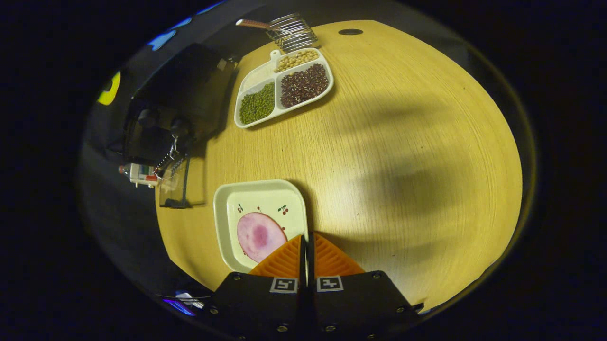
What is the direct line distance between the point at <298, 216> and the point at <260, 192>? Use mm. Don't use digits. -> fifty-eight millimetres
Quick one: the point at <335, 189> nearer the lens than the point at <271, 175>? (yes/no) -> yes
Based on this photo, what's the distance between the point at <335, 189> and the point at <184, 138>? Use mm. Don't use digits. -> two hundred eighty-four millimetres
